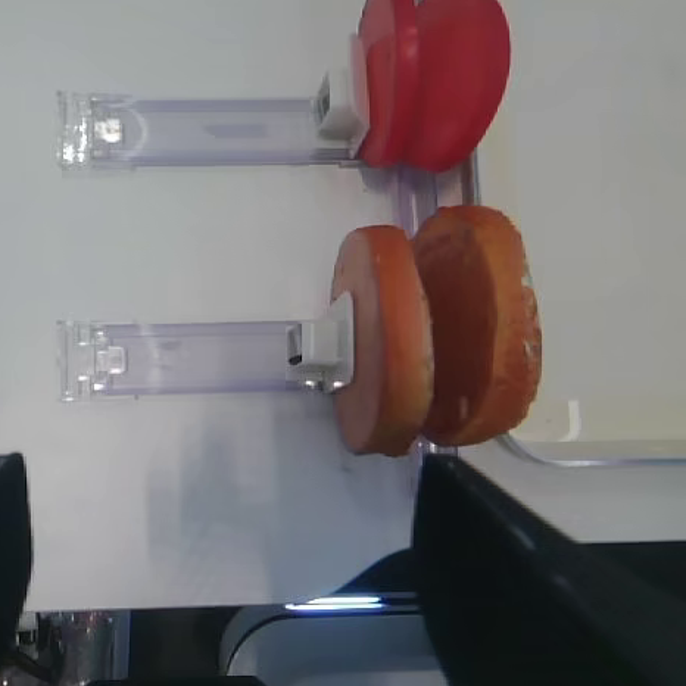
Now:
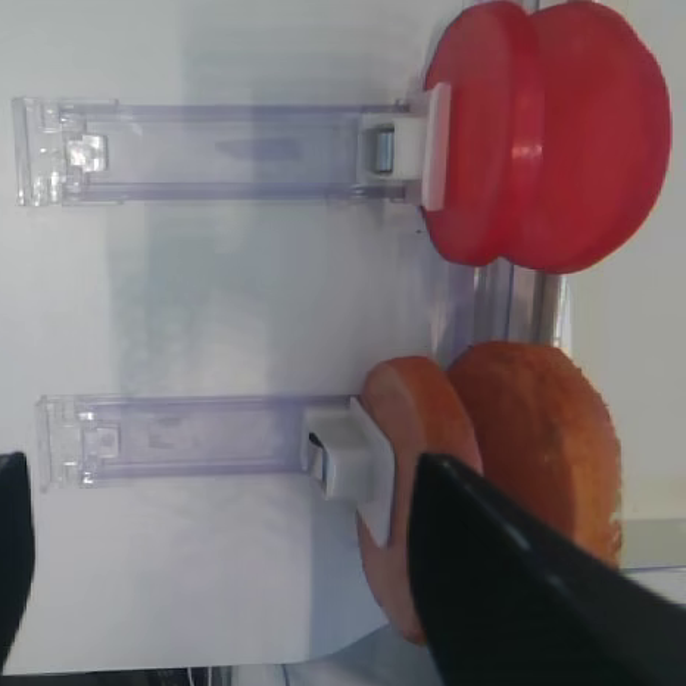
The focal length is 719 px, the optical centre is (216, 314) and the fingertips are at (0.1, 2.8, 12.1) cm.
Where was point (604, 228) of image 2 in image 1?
[477, 108]
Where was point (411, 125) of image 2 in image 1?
[338, 69]
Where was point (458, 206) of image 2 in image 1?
[379, 124]
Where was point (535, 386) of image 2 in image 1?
[461, 224]
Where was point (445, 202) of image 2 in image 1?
[370, 124]
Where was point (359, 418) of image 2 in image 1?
[330, 309]
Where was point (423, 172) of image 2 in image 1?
[351, 100]
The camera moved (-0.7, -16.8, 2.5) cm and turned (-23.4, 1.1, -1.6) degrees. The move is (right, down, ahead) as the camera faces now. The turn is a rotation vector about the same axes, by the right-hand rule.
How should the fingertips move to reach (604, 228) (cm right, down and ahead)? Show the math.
Match in image 1: (477, 108)
Lens distortion: small
With the camera's turn undone = (477, 108) rotated by (23.4, -1.1, 1.6) degrees = (533, -263)
Parallax in y = -263 − 228 = -491 px
Pixels from centre = -263 − 314 = -577 px
Depth = (focal length × move down − pixels from centre × move ahead) ÷ parallax = (719 × (-16.8) − (-577) × 2.5) ÷ (-491) = (-12079.2 − (-1442.5)) ÷ (-491) = -10636.7 ÷ (-491) = 21.7 cm
Right of the camera ≈ 11.5 cm
Down from the camera ≈ -2.6 cm
From the fingertips = (right, down, depth) − fingertips = (11.5, -2.6, 21.7) − (0.1, 2.8, 12.1) = (11.4, -5.4, 9.6) cm
Between the fingers? no
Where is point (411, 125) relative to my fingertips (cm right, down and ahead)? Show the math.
Match in image 1: (338, 69)
Lens distortion: small
With the camera's turn undone = (338, 69) rotated by (23.4, -1.1, 1.6) degrees = (369, -331)
Parallax in y = -331 − 125 = -456 px
Pixels from centre = -331 − 314 = -645 px
Depth = (focal length × move down − pixels from centre × move ahead) ÷ parallax = (719 × (-16.8) − (-645) × 2.5) ÷ (-456) = (-12079.2 − (-1612.5)) ÷ (-456) = -10466.7 ÷ (-456) = 23.0 cm
Right of the camera = (x − centre x) × depth ÷ focal length = (411 − 216) × 23.0 ÷ 719 = 6.2 cm
Down from the camera = (y − centre y) × depth ÷ focal length = (125 − 314) × 23.0 ÷ 719 = -6.0 cm
From the fingertips = (right, down, depth) − fingertips = (6.2, -6.0, 23.0) − (0.1, 2.8, 12.1) = (6.1, -8.8, 10.9) cm
Between the fingers? no
